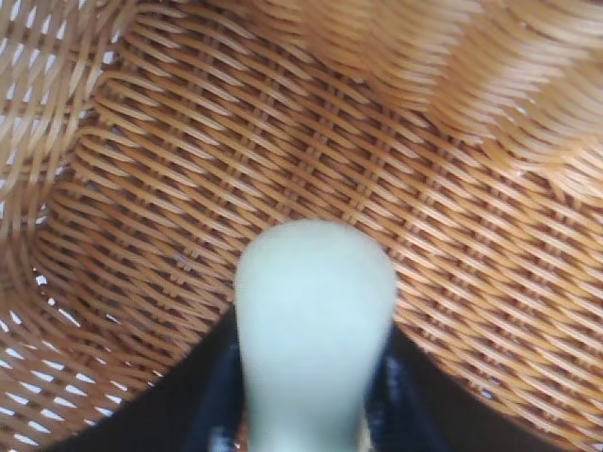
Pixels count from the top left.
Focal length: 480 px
How far is the surface at column 141, row 317 away from the surface at column 528, row 367?
13.4 cm
From this vantage point, how far off is the surface at column 528, row 367?
16.6 cm
What's the range from the camera to the surface at column 266, row 128?
16.2 cm
From the camera, how far is the surface at column 82, row 45?
15.4 cm
Calculate the distance from the surface at column 266, row 128 to the surface at column 82, row 45.
6.3 cm
So how far away from us is the surface at column 246, row 31 in this picture?
15.9 cm
Find the depth of the surface at column 298, row 111.
16.1 cm
